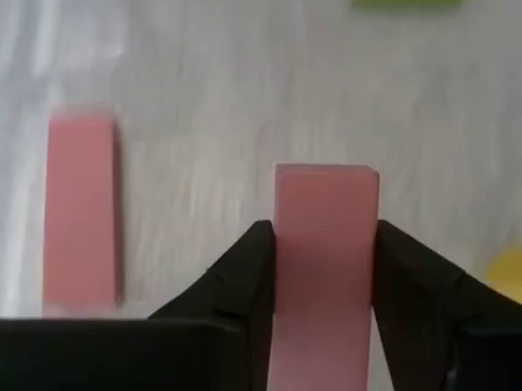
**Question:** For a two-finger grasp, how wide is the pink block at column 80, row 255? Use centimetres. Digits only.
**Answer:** 2.5

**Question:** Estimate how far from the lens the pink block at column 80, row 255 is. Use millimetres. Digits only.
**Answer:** 146

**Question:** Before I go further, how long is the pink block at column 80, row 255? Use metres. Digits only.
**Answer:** 0.074

